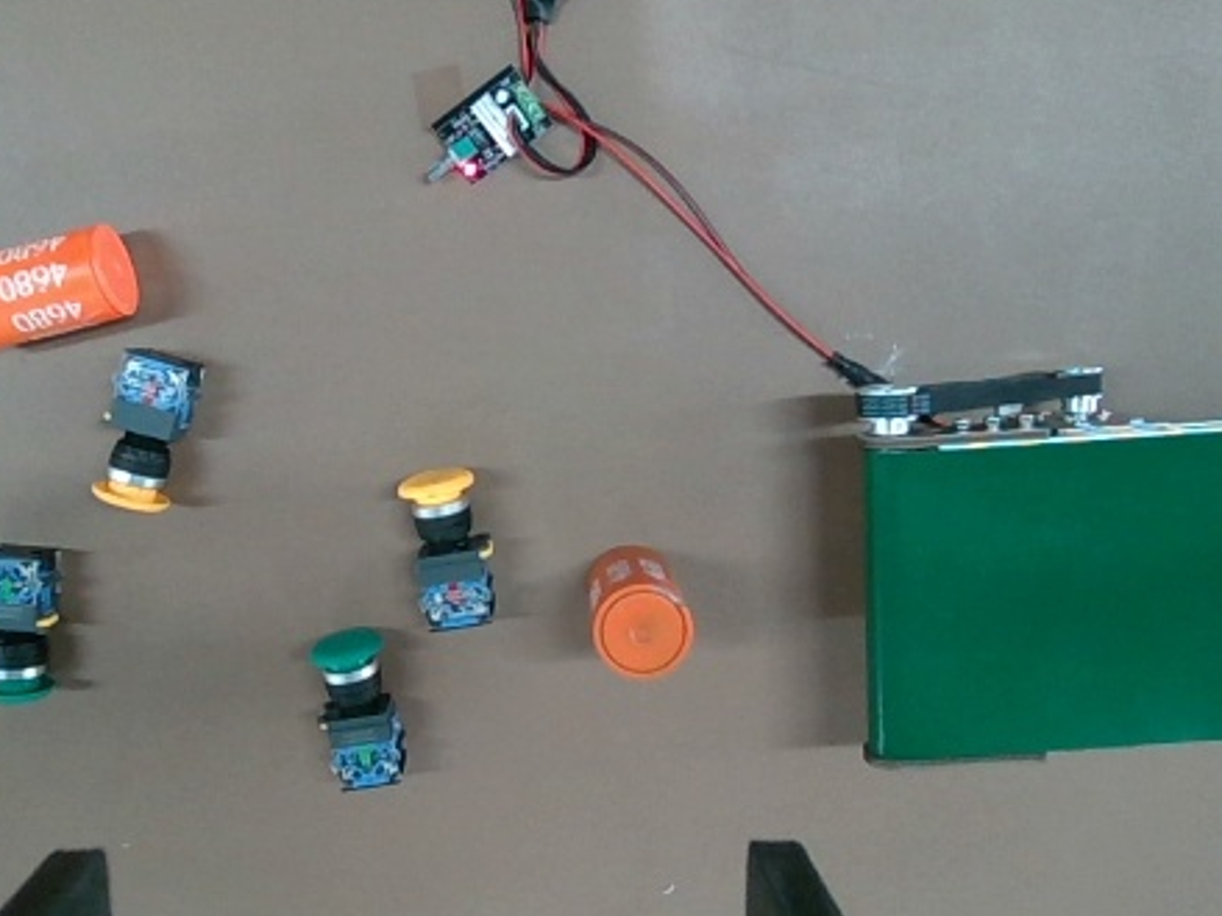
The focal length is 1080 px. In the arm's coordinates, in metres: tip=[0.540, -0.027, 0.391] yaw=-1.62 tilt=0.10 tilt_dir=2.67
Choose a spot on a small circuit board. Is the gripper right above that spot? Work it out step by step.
Small circuit board: pixel (485, 129)
Going straight down, the gripper lands at: (515, 445)
Offset right in the image ≈ -0.012 m
Offset up in the image ≈ 0.157 m
Image right, in the arm's axes = (cos(yaw), sin(yaw)) = (cos(-1.62), sin(-1.62)) = (-0.049, -0.999)
Image up, in the arm's axes = (-sin(yaw), cos(yaw)) = (0.999, -0.049)
Move = offset right × image right + offset up × image up = -0.012 × (-0.049, -0.999) + 0.157 × (0.999, -0.049) = (0.157, 0.004) m
Target = tip + move = (0.540, -0.027) + (0.157, 0.004) = (0.697, -0.023) m
Length of the move = √(0.157² + 0.004²) = 0.157 m
Lined up (within 0.02 m)? 0.157 ≥ 0.02, so no
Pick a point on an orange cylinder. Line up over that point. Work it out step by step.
Orange cylinder: pixel (59, 282)
Going straight down, the gripper lands at: (515, 445)
Offset right in the image ≈ -0.211 m
Offset up in the image ≈ 0.088 m
Image right, in the arm's axes = (cos(yaw), sin(yaw)) = (cos(-1.62), sin(-1.62)) = (-0.049, -0.999)
Image up, in the arm's axes = (-sin(yaw), cos(yaw)) = (0.999, -0.049)
Move = offset right × image right + offset up × image up = -0.211 × (-0.049, -0.999) + 0.088 × (0.999, -0.049) = (0.098, 0.206) m
Target = tip + move = (0.540, -0.027) + (0.098, 0.206) = (0.638, 0.179) m
Length of the move = √(0.098² + 0.206²) = 0.228 m
Lined up before moving (within 0.02 m)? 0.228 ≥ 0.02, so no
